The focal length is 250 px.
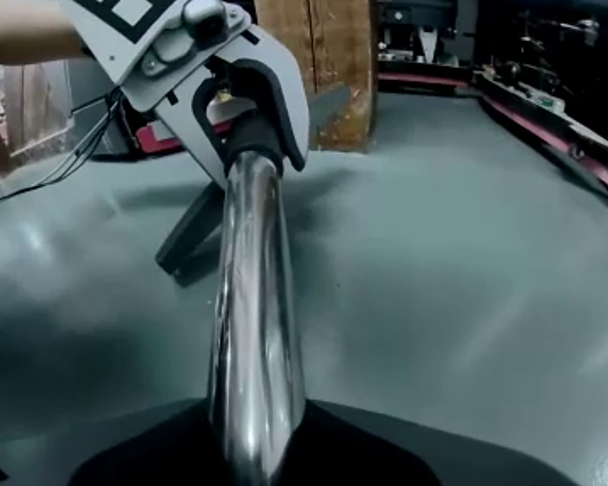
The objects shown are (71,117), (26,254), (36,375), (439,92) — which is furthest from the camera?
(439,92)

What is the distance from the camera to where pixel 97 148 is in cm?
50.5

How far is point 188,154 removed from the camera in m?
0.464

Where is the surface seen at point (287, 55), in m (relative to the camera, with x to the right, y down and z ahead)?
(-0.008, -0.141, 0.173)

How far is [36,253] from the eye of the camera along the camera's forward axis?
267mm

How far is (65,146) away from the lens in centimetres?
77.1

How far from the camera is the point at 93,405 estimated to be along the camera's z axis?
0.122m

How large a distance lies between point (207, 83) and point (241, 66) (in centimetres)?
2.8

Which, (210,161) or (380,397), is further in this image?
(210,161)

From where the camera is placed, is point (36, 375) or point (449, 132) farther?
point (449, 132)

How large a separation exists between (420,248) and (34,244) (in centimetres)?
55.4

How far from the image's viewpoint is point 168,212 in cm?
30.9

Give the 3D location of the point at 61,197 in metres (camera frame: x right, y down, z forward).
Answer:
(-0.524, -0.120, 0.414)

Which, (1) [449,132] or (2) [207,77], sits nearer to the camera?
(2) [207,77]

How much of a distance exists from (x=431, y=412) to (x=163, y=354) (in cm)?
18.6

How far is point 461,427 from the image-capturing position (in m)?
0.120

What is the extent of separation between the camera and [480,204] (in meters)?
0.294

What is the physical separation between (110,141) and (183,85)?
48.1 cm

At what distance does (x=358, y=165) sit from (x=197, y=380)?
338mm

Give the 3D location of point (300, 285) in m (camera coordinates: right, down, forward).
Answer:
(-0.002, 0.035, 0.208)

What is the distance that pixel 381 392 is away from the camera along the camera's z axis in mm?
141

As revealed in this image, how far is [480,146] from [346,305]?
452 millimetres

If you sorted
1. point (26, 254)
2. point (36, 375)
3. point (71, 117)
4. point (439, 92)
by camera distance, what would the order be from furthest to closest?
point (439, 92) → point (71, 117) → point (26, 254) → point (36, 375)
